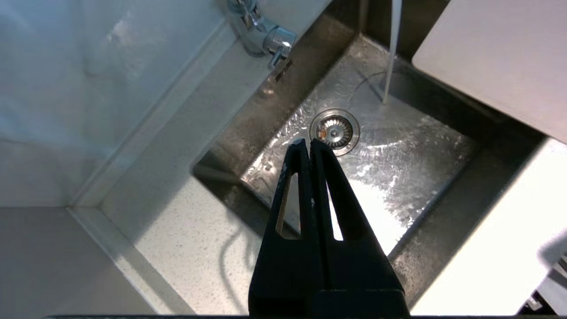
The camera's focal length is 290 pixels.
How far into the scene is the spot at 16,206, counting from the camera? Around 44.7 centimetres.
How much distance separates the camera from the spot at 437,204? The spot at 437,204 sits about 62.4 centimetres away.
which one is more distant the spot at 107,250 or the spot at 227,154 The spot at 227,154 sits farther back.
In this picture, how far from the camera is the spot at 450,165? I'd say 65.0 centimetres.
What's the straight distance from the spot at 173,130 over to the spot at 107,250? I get 24.1 centimetres.
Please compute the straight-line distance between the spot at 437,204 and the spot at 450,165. The distance is about 9.7 centimetres.
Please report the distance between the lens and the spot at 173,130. It's 55.2 centimetres away.
